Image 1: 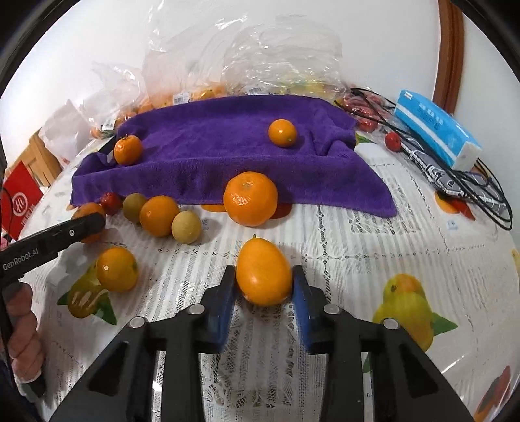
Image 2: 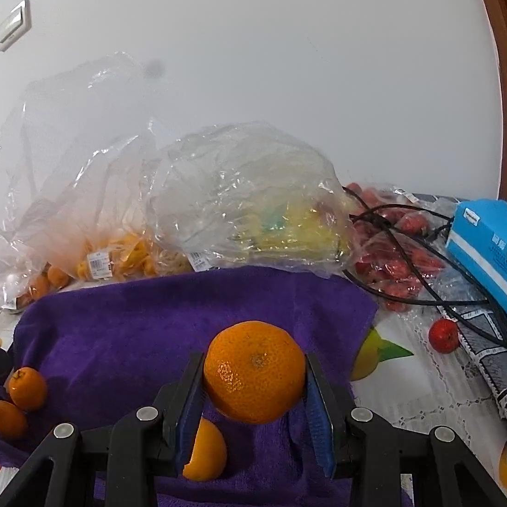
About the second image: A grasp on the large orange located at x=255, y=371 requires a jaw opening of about 1.5 inches.
